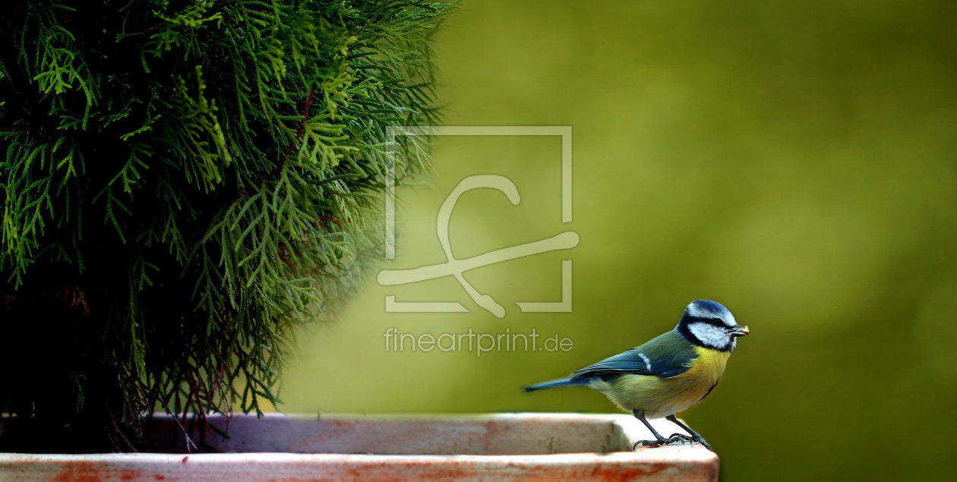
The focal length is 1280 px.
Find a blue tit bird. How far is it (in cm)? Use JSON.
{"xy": [665, 370], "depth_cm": 61.3}
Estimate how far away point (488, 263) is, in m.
0.885
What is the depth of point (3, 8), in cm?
57.1
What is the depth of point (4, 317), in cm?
60.8
